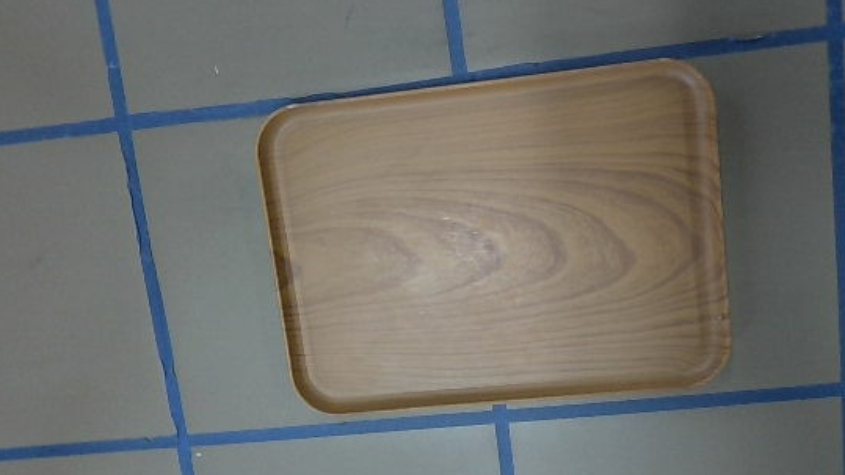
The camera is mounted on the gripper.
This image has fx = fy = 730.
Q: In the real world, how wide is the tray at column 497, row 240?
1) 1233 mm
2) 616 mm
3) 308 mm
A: 3
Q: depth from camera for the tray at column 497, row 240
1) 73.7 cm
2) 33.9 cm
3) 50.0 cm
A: 3
